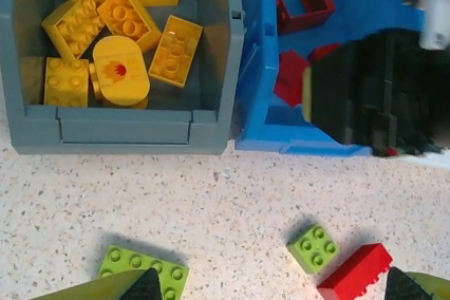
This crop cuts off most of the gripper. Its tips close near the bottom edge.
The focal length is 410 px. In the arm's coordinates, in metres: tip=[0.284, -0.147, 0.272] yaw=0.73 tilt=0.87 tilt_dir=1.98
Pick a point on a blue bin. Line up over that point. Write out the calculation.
Blue bin: pixel (252, 47)
Spot straight below the gripper: (160, 288)
Gap right in the image ≈ 0.042 m
Gap up in the image ≈ 0.170 m
Image right, in the arm's axes = (cos(yaw), sin(yaw)) = (cos(0.73), sin(0.73)) = (0.745, 0.667)
Image up, in the arm's axes = (-sin(yaw), cos(yaw)) = (-0.667, 0.745)
Move = gap right · image right + gap up · image up = 0.042 · (0.745, 0.667) + 0.170 · (-0.667, 0.745) = (-0.082, 0.155) m
Goal = tip + move = (0.284, -0.147) + (-0.082, 0.155) = (0.202, 0.008) m
Distance to move = √((-0.082)² + 0.155²) = 0.175 m
Lined up to begin with (within 0.02 m)? 0.175 ≥ 0.02, so no
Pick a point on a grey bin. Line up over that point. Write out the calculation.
Grey bin: pixel (115, 129)
Spot straight below the gripper: (160, 288)
Gap right in the image ≈ -0.047 m
Gap up in the image ≈ 0.108 m
Image right, in the arm's axes = (cos(yaw), sin(yaw)) = (cos(0.73), sin(0.73)) = (0.745, 0.667)
Image up, in the arm's axes = (-sin(yaw), cos(yaw)) = (-0.667, 0.745)
Move = gap right · image right + gap up · image up = -0.047 · (0.745, 0.667) + 0.108 · (-0.667, 0.745) = (-0.107, 0.049) m
Goal = tip + move = (0.284, -0.147) + (-0.107, 0.049) = (0.177, -0.098) m
Distance to move = √((-0.107)² + 0.049²) = 0.118 m
Lined up to begin with (within 0.02 m)? 0.118 ≥ 0.02, so no
